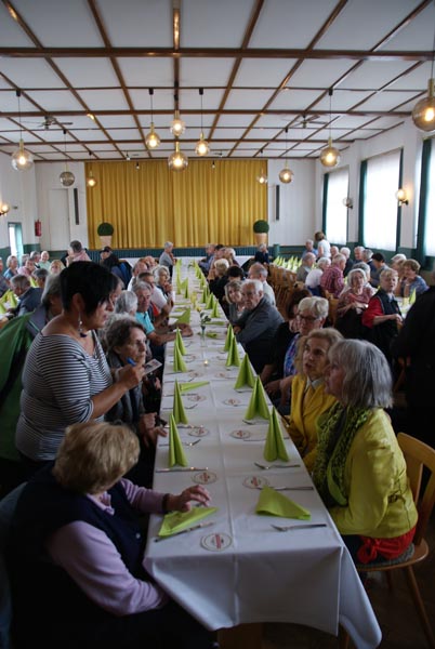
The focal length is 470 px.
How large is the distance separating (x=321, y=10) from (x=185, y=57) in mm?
1866

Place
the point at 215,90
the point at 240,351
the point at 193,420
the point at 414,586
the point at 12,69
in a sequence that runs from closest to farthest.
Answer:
the point at 414,586
the point at 193,420
the point at 240,351
the point at 12,69
the point at 215,90

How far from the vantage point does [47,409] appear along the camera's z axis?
1.80m

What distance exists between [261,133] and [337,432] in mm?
10089

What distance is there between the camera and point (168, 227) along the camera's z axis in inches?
605

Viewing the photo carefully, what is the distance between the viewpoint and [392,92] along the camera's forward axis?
24.1 feet

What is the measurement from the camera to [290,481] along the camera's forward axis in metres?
1.73

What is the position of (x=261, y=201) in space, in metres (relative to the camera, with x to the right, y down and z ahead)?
(1.43, -3.99, 15.30)

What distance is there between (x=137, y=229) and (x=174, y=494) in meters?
14.3

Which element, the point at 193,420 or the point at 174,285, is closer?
the point at 193,420

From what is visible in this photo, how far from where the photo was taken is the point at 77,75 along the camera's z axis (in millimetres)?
6289

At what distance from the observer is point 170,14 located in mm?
4480

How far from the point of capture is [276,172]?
49.2 feet

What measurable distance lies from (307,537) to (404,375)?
3289 mm

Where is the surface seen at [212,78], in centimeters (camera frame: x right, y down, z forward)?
(-7, -341, 653)

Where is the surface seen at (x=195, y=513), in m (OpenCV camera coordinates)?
(-0.07, 0.61, 1.53)

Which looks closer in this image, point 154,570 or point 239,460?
point 154,570

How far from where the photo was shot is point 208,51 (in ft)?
17.6

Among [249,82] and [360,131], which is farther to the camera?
[360,131]

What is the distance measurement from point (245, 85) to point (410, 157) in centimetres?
393

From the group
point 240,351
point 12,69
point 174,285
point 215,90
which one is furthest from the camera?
point 174,285

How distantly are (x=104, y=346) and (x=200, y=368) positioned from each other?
2.72ft

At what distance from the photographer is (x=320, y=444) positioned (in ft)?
6.33
